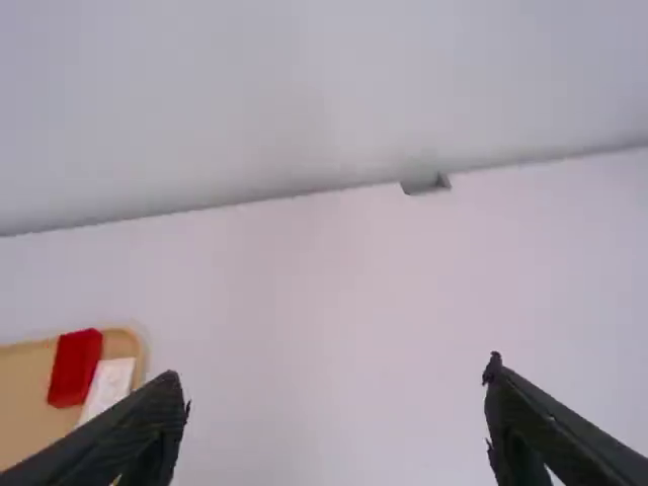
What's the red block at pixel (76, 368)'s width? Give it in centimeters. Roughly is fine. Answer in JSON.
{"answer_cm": 4}
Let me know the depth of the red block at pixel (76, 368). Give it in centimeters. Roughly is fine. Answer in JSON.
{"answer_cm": 35}
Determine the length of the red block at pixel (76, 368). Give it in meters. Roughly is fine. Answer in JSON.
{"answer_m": 0.07}
